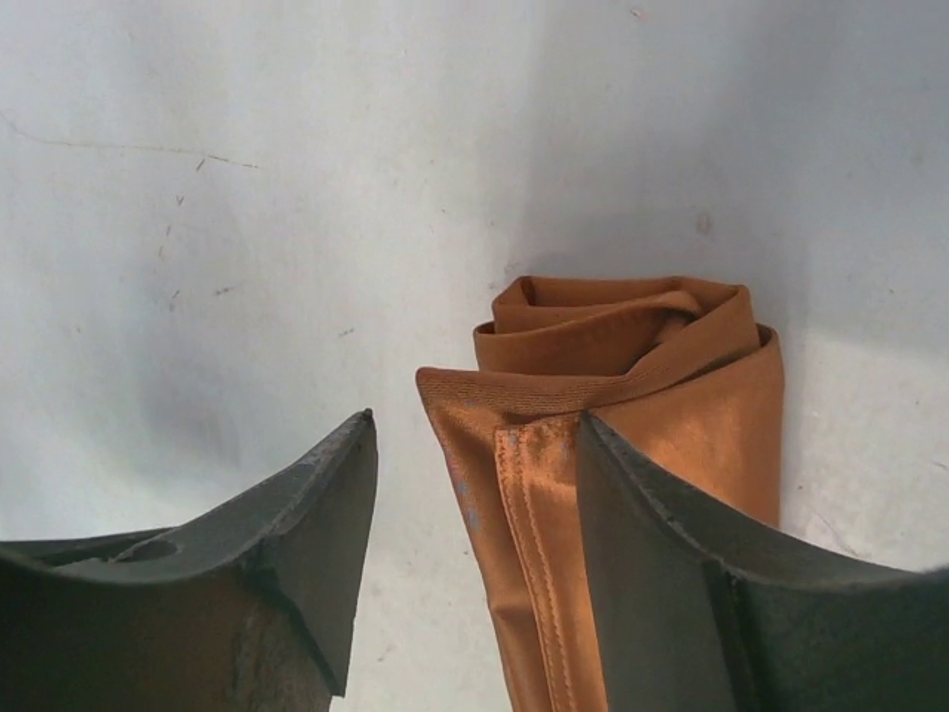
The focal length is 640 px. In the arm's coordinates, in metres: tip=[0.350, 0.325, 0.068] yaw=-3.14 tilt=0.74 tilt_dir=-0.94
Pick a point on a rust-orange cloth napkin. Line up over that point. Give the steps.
Rust-orange cloth napkin: at (648, 352)
Going straight down, the gripper lands at: (501, 407)
Offset right in the picture ≈ 0.033 m
Offset up in the picture ≈ 0.015 m
Picture right, in the arm's axes = (cos(yaw), sin(yaw)) = (cos(-3.14), sin(-3.14)) = (-1.000, -0.002)
Picture up, in the arm's axes = (-sin(yaw), cos(yaw)) = (0.002, -1.000)
Move = offset right × picture right + offset up × picture up = 0.033 × (-1.000, -0.002) + 0.015 × (0.002, -1.000) = (-0.033, -0.015) m
New position = tip + move = (0.350, 0.325) + (-0.033, -0.015) = (0.317, 0.310) m
Distance to move = √((-0.033)² + (-0.015)²) = 0.036 m
Lined up to begin with (within 0.02 m)? 0.036 ≥ 0.02, so no
